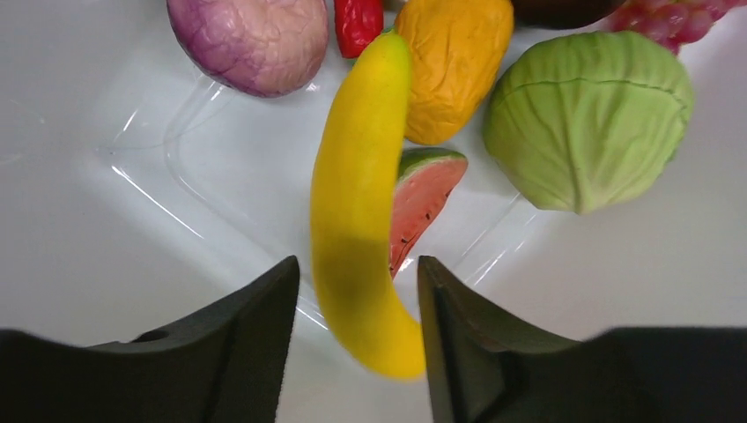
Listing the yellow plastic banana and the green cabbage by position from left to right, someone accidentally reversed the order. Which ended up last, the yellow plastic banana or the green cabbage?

the yellow plastic banana

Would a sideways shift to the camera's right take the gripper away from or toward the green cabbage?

toward

